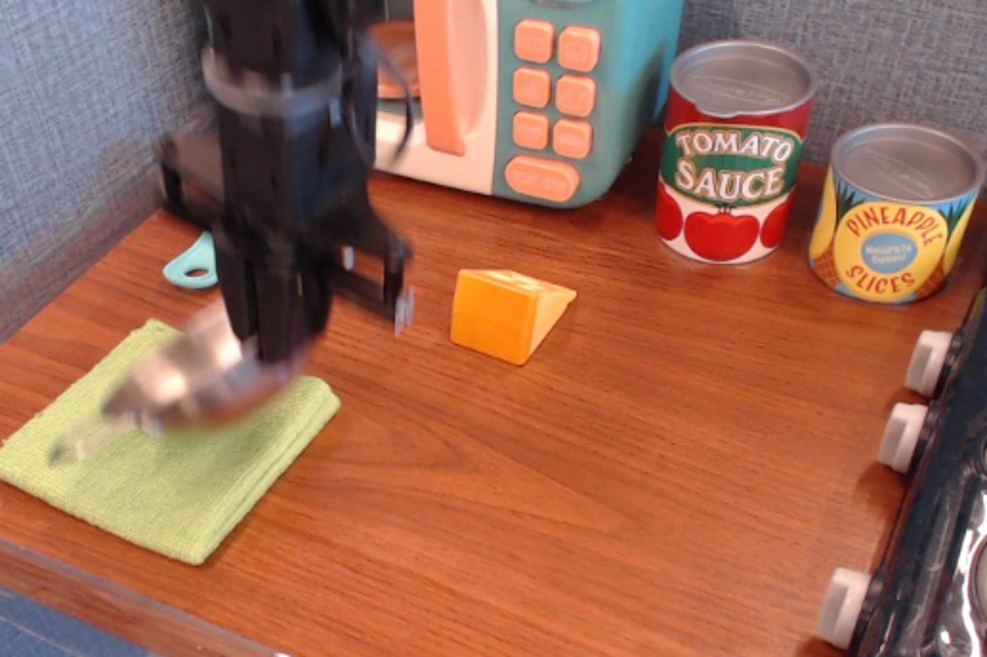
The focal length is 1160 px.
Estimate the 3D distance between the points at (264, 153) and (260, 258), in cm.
5.1
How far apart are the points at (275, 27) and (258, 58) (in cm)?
1.2
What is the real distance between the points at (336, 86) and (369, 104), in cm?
3.1
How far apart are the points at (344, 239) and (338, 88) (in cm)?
4.5
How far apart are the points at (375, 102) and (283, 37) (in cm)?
5.6
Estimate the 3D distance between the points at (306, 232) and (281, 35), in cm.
6.3
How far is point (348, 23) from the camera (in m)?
0.324
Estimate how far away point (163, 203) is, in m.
0.401
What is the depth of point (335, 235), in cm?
35.9
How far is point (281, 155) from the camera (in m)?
0.343
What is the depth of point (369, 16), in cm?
33.6
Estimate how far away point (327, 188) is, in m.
0.369
